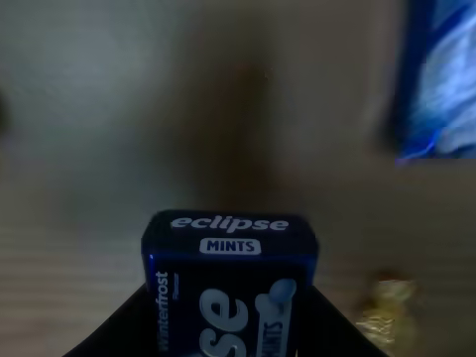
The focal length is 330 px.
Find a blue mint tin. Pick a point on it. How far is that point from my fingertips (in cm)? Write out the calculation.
Where the fingertips would meet: pixel (235, 281), depth: about 9.9 cm
Blue mint tin: pixel (229, 248), depth: about 6.5 cm
Forward = object depth - fingertip depth = 6.5 - 9.9 = -3.4 cm
Right of the fingertips: about -0.1 cm
Down from the fingertips: about -1.7 cm
Distance = sqrt(forward^2 + right^2 + down^2) = sqrt((-3.4)^2 + (-0.1)^2 + (-1.7)^2) = 3.8 cm
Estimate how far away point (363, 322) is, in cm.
15.7
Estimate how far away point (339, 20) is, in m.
0.118
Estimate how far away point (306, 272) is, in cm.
6.5
